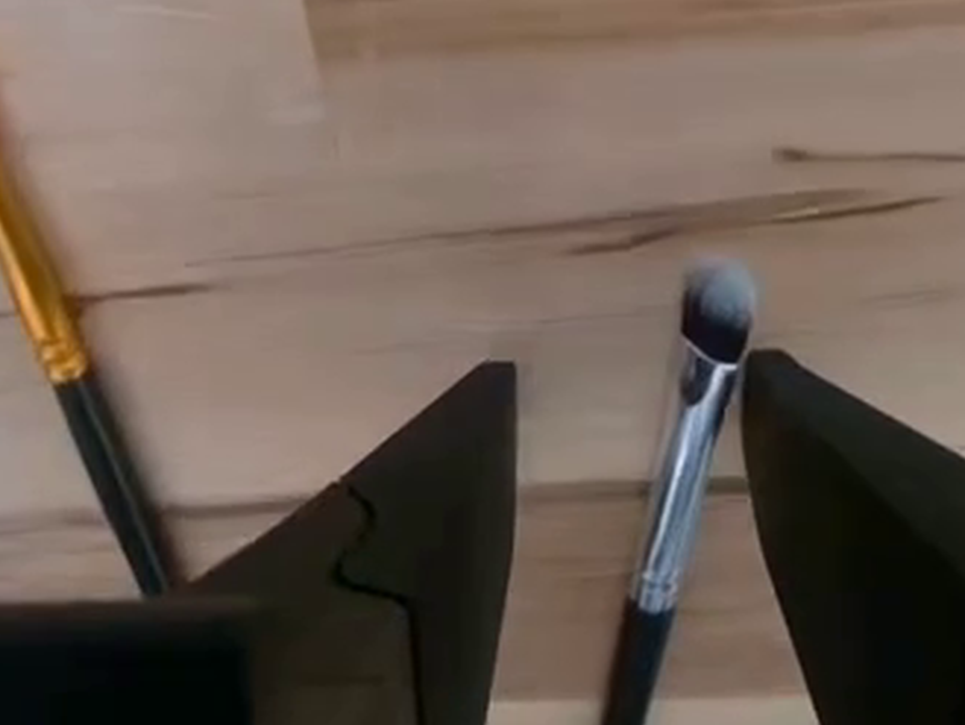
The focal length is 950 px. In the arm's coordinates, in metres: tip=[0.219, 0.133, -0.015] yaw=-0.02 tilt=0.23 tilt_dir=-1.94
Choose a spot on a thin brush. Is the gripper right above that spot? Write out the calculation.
Thin brush: at (723, 292)
Spot straight below the gripper: (650, 392)
Error right in the picture ≈ 0.007 m
Error up in the picture ≈ 0.016 m
Picture right, in the arm's axes = (cos(yaw), sin(yaw)) = (cos(-0.02), sin(-0.02)) = (1.000, -0.020)
Picture up, in the arm's axes = (-sin(yaw), cos(yaw)) = (0.020, 1.000)
Move = error right × picture right + error up × picture up = 0.007 × (1.000, -0.020) + 0.016 × (0.020, 1.000) = (0.007, 0.016) m
Goal = tip + move = (0.219, 0.133) + (0.007, 0.016) = (0.226, 0.149) m
Length of the move = √(0.007² + 0.016²) = 0.017 m
Lined up (within 0.02 m)? 0.017 < 0.02, so yes
